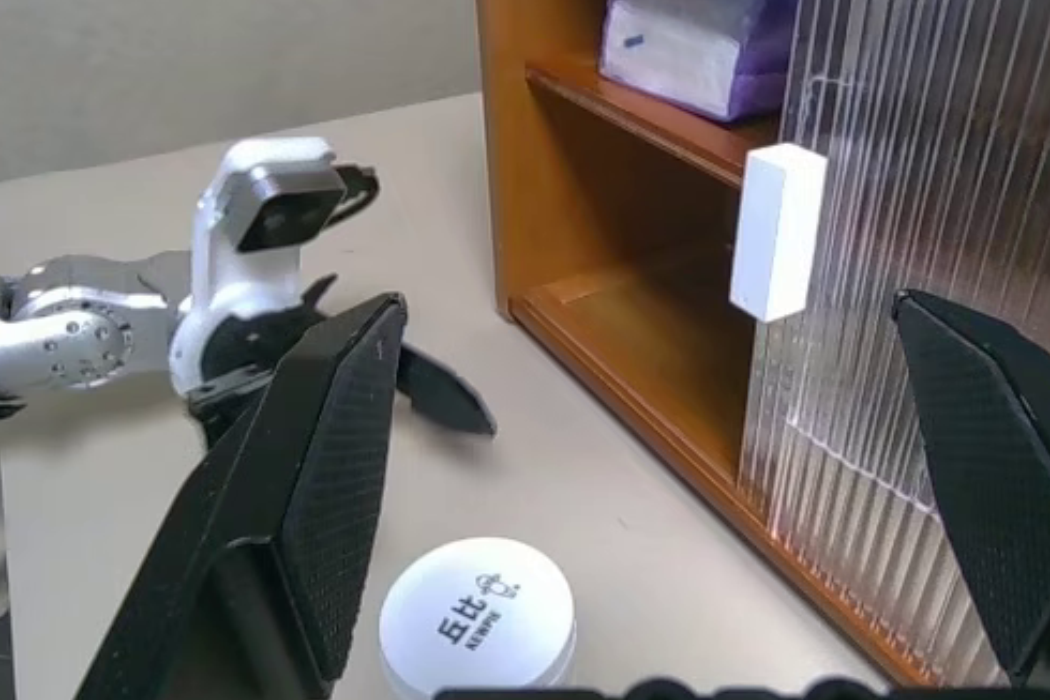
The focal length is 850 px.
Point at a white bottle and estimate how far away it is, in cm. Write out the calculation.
Location: (476, 615)
Opposite edges: (390, 687), (562, 575)
Size in the image = √((562 - 390)² + (687 - 575)²) = 205 px
Actual size ≈ 5.1 cm
Depth = focal length · actual size / size in the image = 850 · 5.1 / 205 = 21.1 cm
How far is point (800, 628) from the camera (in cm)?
30.1
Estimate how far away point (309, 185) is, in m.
0.326
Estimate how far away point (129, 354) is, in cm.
37.0
